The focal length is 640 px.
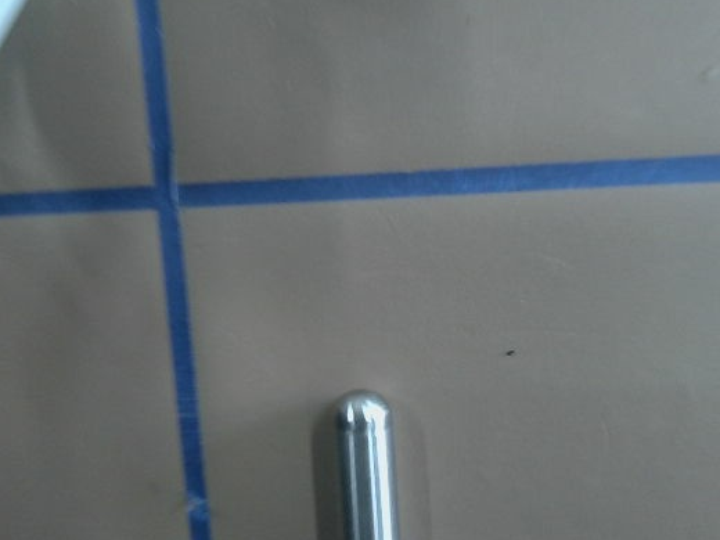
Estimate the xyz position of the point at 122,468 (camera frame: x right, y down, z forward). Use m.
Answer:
(-0.104, 0.088, 0.283)

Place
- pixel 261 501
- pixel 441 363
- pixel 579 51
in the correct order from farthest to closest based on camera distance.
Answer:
1. pixel 261 501
2. pixel 441 363
3. pixel 579 51

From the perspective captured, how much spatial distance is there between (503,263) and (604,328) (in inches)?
1.78

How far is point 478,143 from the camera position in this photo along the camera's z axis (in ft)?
0.79

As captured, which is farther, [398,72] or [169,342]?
[169,342]

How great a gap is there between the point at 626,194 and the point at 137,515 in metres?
0.24

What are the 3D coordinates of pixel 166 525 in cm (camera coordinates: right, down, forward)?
(-8.5, 11.3, 28.3)

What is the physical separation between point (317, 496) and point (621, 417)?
0.13m

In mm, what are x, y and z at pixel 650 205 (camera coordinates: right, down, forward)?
(106, -24, 235)

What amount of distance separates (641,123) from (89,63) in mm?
214

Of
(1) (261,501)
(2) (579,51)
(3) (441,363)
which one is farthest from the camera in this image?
(1) (261,501)

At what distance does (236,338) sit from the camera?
0.27 meters

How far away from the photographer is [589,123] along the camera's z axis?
0.769 feet

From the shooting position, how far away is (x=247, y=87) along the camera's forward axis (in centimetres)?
25.2

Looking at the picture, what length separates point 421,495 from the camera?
0.859 feet

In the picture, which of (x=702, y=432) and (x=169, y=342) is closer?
(x=702, y=432)

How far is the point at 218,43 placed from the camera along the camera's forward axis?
0.25 meters

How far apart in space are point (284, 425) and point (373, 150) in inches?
4.67

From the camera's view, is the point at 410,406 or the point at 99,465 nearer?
the point at 410,406

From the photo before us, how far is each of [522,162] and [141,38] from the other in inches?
6.14

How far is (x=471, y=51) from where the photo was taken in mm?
237

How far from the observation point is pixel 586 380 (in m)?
0.25

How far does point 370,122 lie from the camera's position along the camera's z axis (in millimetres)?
247
